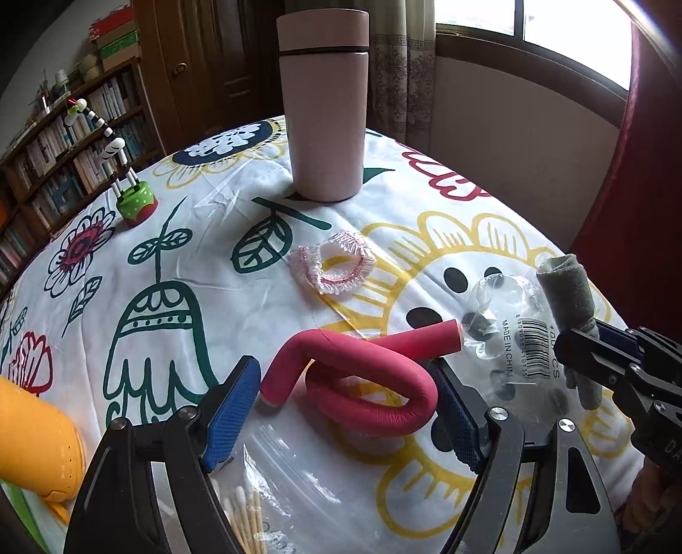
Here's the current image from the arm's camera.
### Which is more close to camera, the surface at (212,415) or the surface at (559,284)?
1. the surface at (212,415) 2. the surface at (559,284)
1

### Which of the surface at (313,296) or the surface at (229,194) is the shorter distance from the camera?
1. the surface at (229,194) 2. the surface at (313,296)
2

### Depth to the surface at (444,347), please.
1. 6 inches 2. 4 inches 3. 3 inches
2

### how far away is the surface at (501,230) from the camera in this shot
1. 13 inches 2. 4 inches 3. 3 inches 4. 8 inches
4

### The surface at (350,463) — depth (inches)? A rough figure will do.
4 inches

